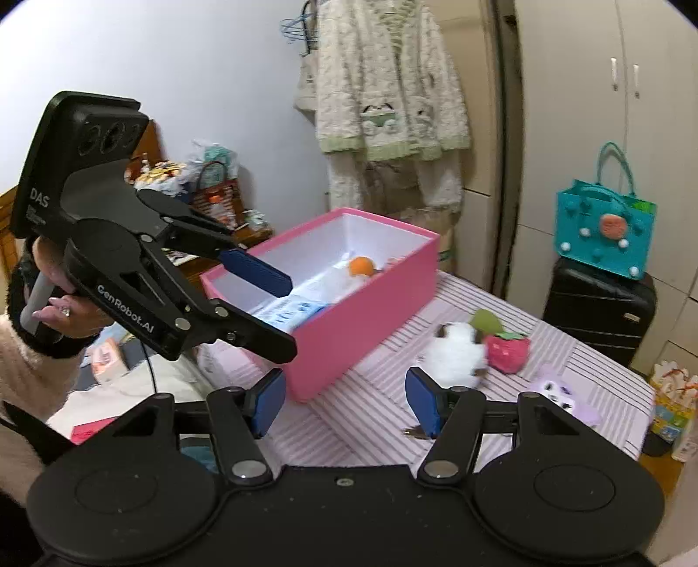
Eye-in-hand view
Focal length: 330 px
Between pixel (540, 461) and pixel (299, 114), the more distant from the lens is pixel (299, 114).
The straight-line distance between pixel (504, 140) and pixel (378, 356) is 68.8 cm.
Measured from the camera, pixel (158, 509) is 4.2 cm away.
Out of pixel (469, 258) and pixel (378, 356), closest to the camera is pixel (378, 356).
